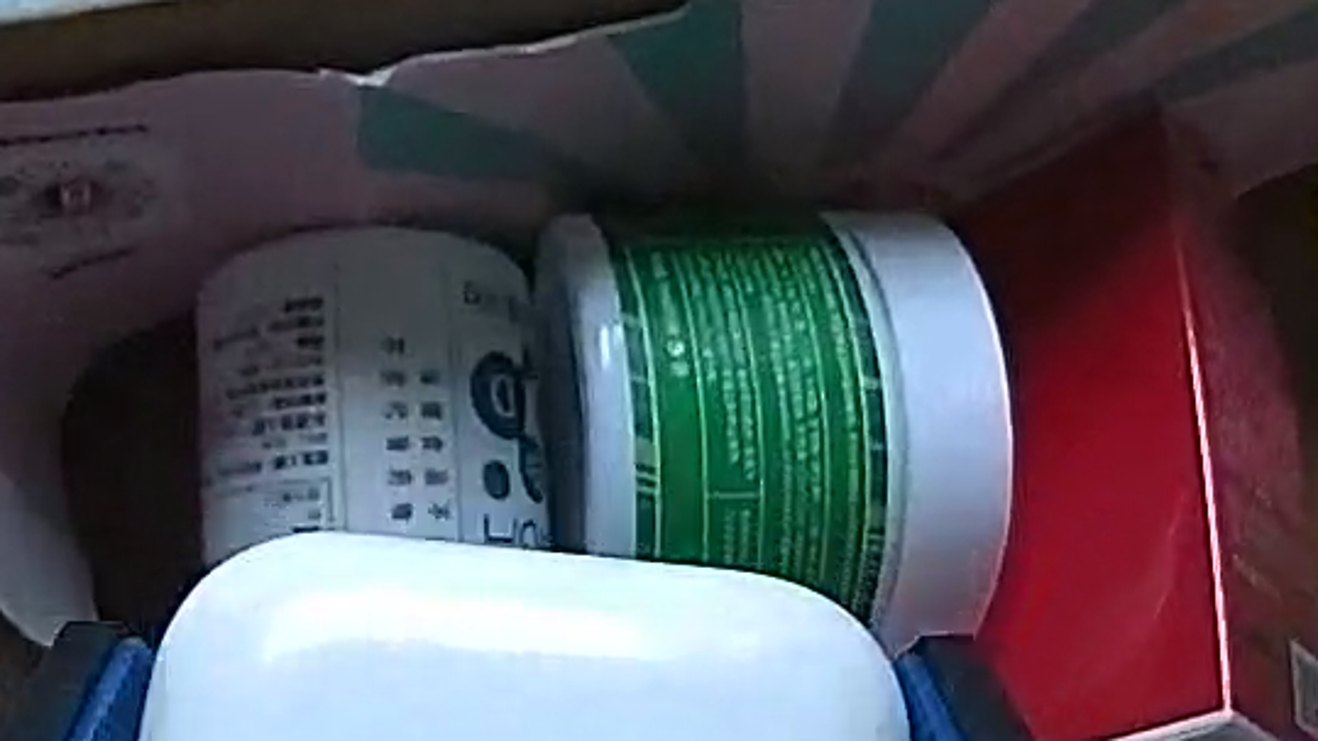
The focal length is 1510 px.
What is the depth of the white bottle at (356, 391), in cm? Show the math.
Actual size ≈ 4.4 cm
Edge pixels: (200, 401), (537, 380)
Apparent size = √((537 − 200)² + (401 − 380)²) = 338 px
Depth = focal length × actual size / apparent size = 1510 × 4.4 / 338 = 19.7 cm
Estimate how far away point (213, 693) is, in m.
0.10
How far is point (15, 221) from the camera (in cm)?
17.3
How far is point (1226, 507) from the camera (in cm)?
17.4
